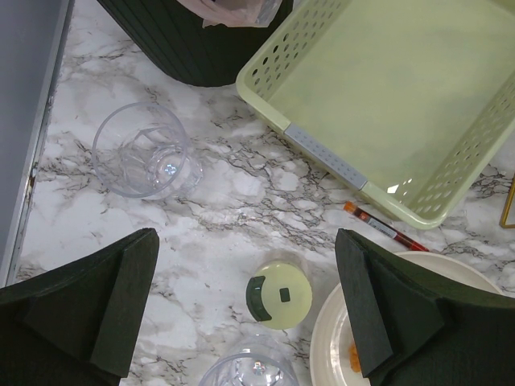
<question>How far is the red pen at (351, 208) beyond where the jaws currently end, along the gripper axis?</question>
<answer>The red pen at (351, 208) is 12.0 cm ahead.</answer>
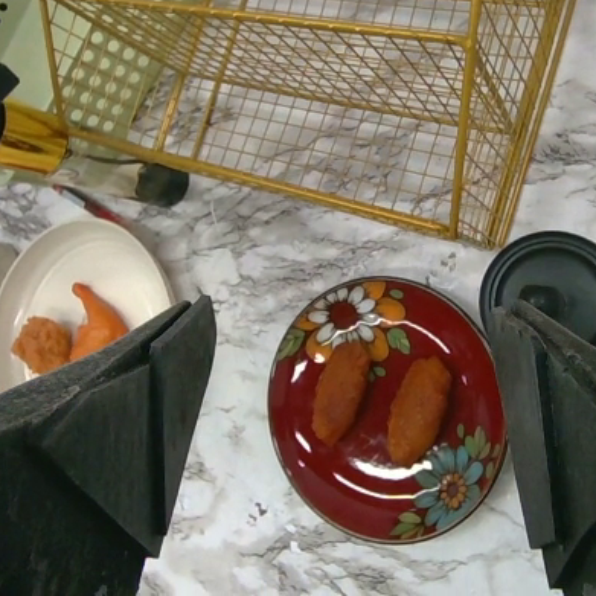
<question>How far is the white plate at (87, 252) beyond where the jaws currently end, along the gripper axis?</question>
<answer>The white plate at (87, 252) is 22.7 cm ahead.</answer>
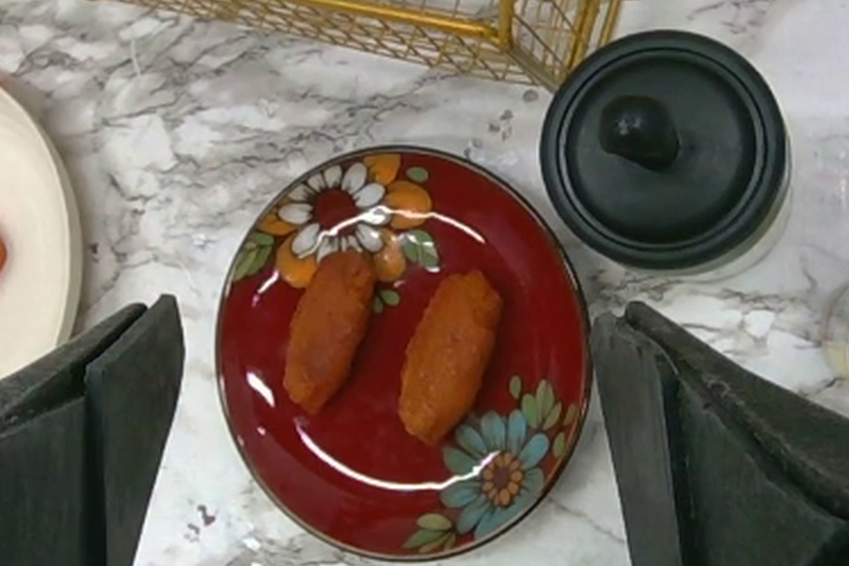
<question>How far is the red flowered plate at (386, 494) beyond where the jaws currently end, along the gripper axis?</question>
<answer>The red flowered plate at (386, 494) is 5.8 cm ahead.</answer>
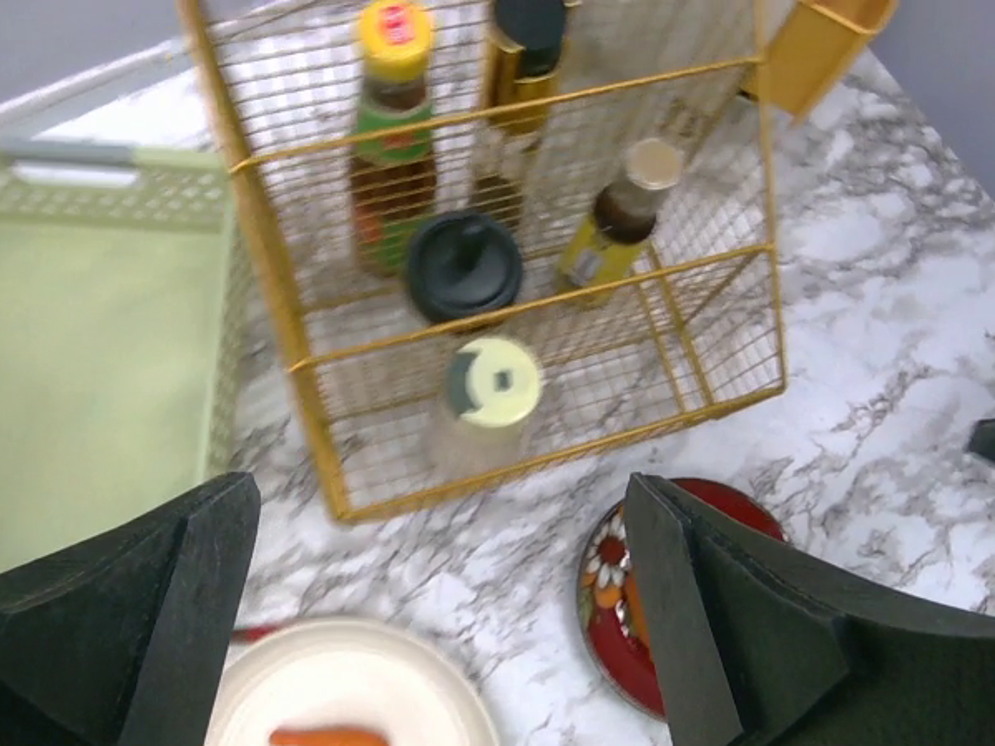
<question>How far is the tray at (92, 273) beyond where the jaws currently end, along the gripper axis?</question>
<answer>The tray at (92, 273) is 28.4 cm ahead.</answer>
